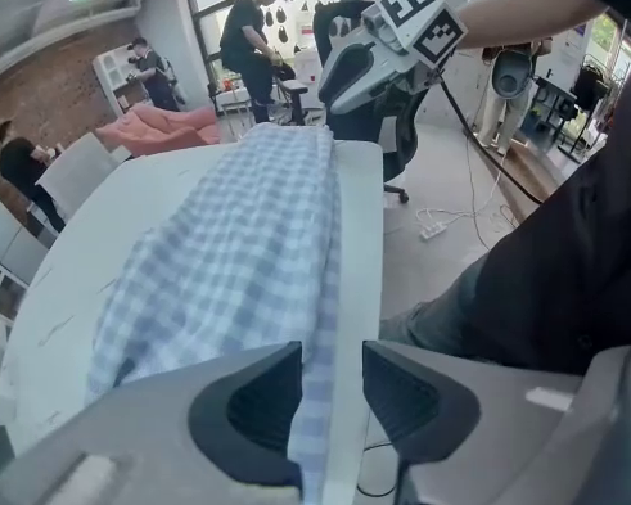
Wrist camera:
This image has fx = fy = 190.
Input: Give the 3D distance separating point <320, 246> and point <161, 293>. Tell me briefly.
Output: 148 millimetres
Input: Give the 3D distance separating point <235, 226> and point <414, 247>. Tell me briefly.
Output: 1054 millimetres
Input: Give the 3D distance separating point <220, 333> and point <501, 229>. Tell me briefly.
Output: 1638 millimetres
